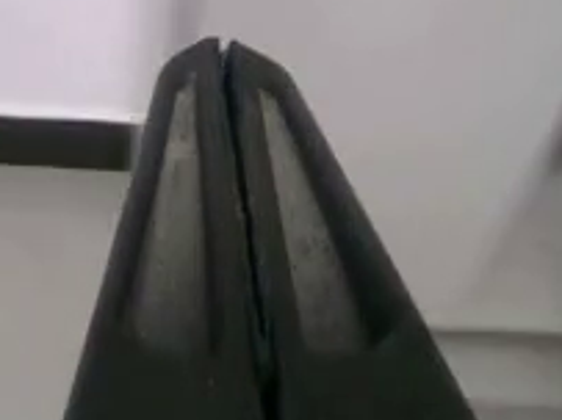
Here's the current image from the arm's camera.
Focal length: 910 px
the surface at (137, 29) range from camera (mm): 743
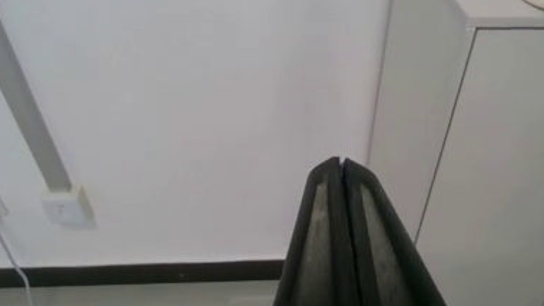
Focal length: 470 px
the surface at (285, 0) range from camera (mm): 620
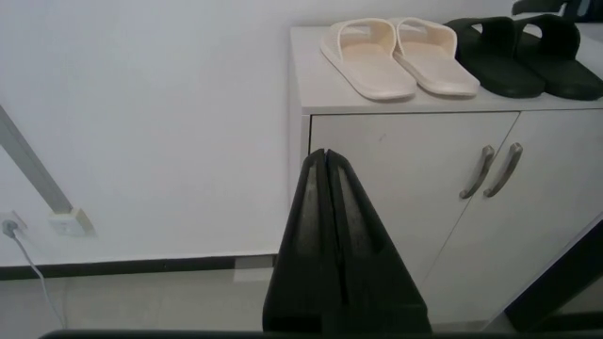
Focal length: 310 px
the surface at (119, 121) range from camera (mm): 559
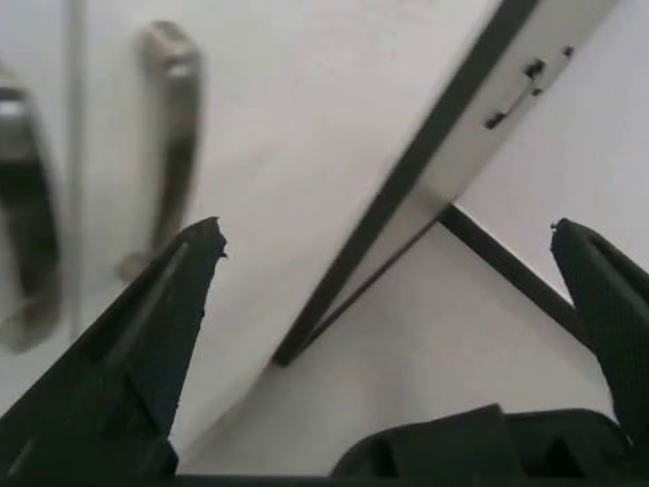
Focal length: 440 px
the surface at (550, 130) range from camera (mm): 1054
